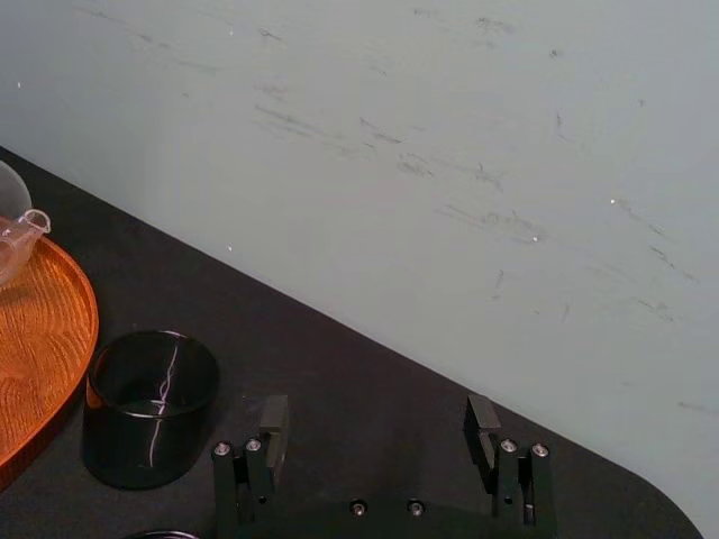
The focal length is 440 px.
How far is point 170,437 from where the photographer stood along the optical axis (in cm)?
22.4

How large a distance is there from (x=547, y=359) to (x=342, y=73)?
1.027 feet

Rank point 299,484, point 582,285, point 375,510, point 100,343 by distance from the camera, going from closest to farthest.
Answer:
point 375,510, point 299,484, point 100,343, point 582,285

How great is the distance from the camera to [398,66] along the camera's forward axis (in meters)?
0.36

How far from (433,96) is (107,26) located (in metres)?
0.33

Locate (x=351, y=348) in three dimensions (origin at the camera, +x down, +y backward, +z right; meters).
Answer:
(0.068, -0.414, -0.010)

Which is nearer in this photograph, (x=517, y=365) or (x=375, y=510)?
(x=375, y=510)

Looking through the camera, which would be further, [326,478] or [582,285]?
[582,285]

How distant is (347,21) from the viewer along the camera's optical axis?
14.15 inches

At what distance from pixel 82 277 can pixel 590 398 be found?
445mm

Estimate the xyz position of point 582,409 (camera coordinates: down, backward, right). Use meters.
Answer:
(0.124, -0.410, 0.206)

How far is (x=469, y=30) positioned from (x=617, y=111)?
12.6 cm

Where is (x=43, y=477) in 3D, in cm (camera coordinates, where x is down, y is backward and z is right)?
(10.4, -22.6, -16.4)

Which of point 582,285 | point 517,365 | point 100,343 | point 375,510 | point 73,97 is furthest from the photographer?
point 73,97

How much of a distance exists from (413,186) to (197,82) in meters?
0.23

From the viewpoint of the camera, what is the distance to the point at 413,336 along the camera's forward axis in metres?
0.43

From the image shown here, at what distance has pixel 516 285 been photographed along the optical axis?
0.39 m

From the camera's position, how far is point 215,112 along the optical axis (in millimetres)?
421

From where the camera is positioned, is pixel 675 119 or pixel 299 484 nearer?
pixel 299 484

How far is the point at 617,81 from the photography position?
1.043ft

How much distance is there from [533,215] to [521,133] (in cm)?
6.7

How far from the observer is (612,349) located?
384mm

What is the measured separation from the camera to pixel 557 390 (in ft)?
1.35
